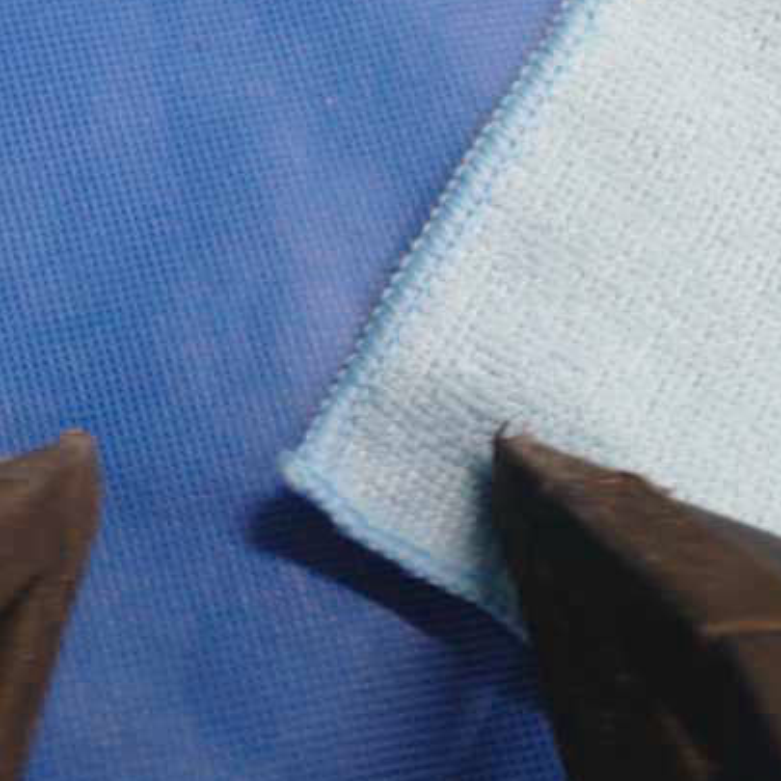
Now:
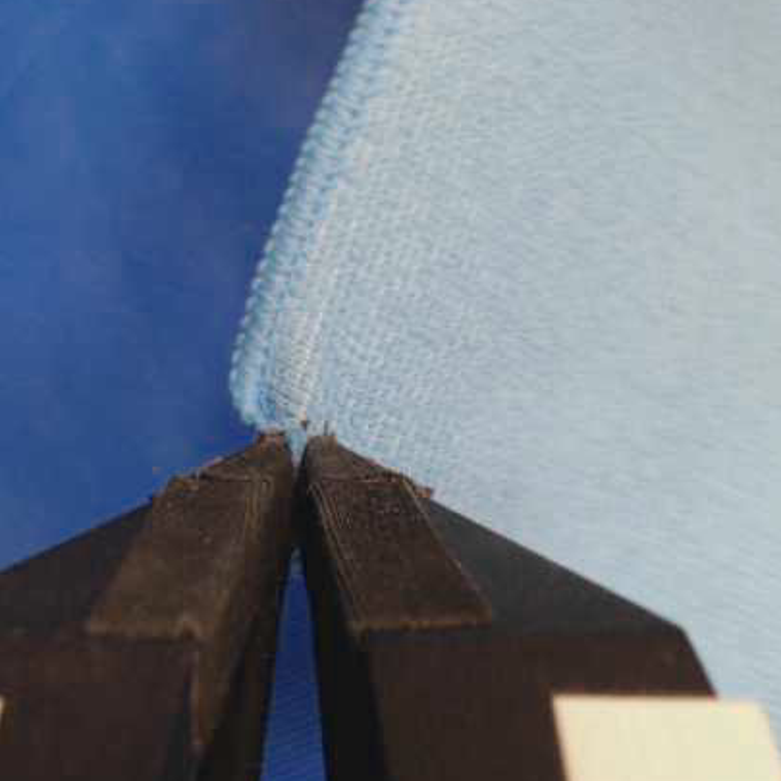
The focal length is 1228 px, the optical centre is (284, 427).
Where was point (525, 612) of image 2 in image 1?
on the gripper
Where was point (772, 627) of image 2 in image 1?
out of view
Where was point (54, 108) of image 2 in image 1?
out of view
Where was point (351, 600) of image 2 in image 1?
on the gripper
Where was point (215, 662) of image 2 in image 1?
on the gripper
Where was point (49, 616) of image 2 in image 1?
on the gripper
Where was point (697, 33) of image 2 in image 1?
out of view
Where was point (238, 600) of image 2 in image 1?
on the gripper
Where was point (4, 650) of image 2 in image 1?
on the gripper
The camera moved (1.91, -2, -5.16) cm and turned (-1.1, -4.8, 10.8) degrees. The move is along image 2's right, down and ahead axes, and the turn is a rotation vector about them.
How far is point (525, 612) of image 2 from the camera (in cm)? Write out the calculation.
In image 1: it moves with the camera, so can't triangulate
Depth ≈ 9.6 cm
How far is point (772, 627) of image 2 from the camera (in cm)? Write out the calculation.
In image 1: out of view, so can't triangulate
Depth ≈ 18.6 cm
